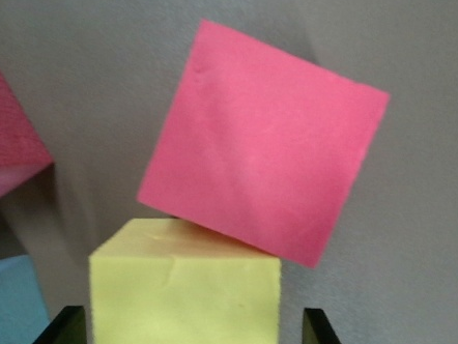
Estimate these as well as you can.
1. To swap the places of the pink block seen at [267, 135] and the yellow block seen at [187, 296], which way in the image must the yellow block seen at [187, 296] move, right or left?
Right.
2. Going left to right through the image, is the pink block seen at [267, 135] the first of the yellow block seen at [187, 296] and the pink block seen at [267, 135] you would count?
No.
